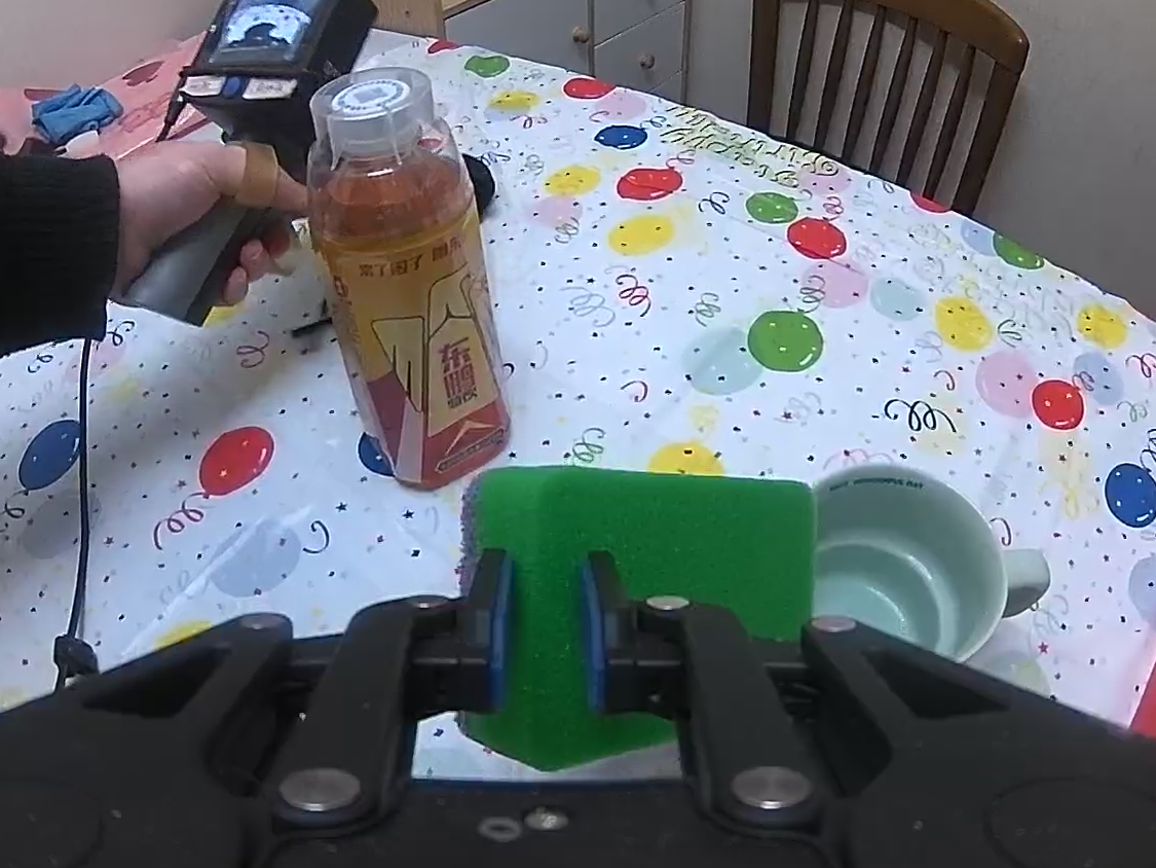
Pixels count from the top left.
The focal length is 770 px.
<question>Which one is less deep in the scene, the cloth @ column 77, row 108 or the green sponge?</question>
<answer>the green sponge</answer>
<question>What's the spatial distance between the bottle @ column 390, row 191 and the green sponge @ column 733, row 544 in cm? A rough figure will do.</question>
<answer>about 17cm</answer>
<question>Jaw opening for the bottle @ column 390, row 191 in cm? A rough figure will do.</question>
<answer>about 6cm</answer>
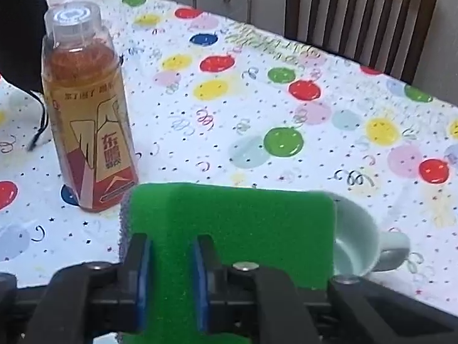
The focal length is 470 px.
<question>Which one is less deep in the scene, the bottle @ column 83, row 83 or the green sponge?</question>
<answer>the green sponge</answer>
<question>What's the spatial distance between the green sponge @ column 271, row 228 and the bottle @ column 83, row 83 in cm? A rough figure will do.</question>
<answer>about 23cm</answer>
